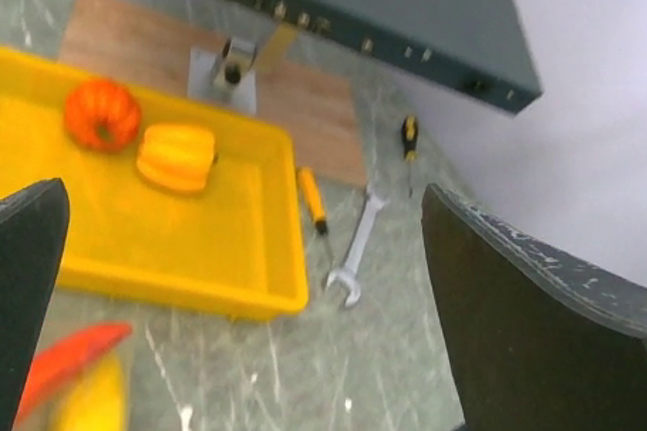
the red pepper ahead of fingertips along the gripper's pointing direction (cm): 5.3
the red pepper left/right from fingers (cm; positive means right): -13.1
